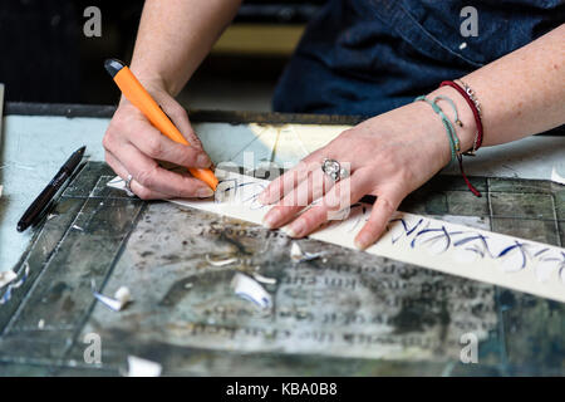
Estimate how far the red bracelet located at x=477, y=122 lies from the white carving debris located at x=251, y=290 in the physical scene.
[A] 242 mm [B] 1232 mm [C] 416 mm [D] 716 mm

A

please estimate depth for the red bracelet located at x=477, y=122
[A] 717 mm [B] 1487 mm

A

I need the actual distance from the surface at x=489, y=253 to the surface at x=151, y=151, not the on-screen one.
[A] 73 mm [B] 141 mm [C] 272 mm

C

